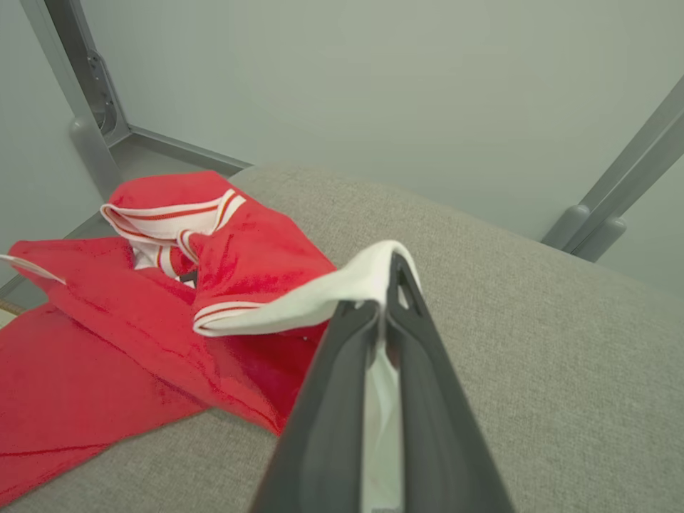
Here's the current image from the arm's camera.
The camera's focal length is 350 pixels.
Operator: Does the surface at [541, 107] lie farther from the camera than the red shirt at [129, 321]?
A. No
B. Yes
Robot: B
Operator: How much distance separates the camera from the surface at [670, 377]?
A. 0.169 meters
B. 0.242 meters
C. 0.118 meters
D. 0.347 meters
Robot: B
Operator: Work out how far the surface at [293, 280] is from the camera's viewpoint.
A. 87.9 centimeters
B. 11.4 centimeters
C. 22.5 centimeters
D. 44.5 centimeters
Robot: C
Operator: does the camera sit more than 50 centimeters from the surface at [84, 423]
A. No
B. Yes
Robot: A
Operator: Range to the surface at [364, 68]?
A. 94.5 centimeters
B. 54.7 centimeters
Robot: B
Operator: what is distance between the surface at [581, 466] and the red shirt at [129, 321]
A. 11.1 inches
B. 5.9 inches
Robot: A
